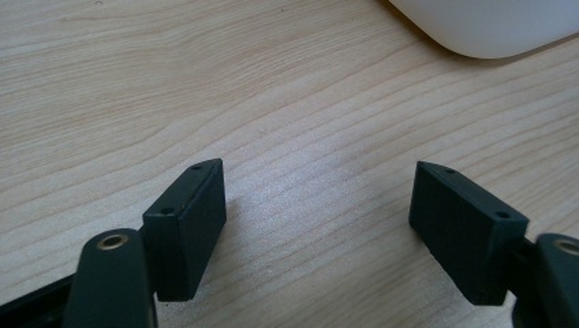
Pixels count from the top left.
> what's the real distance pixel x=193, y=304 to pixel x=129, y=222
Roughly 37 mm in a straight line.
> Does pixel x=129, y=222 sit beyond the 60 mm mark from the camera?
Yes
> Pixel x=219, y=269: less than 50 mm from camera?
No
> Can you tell how far pixel x=473, y=77 is from the camera?
Approximately 140 mm.
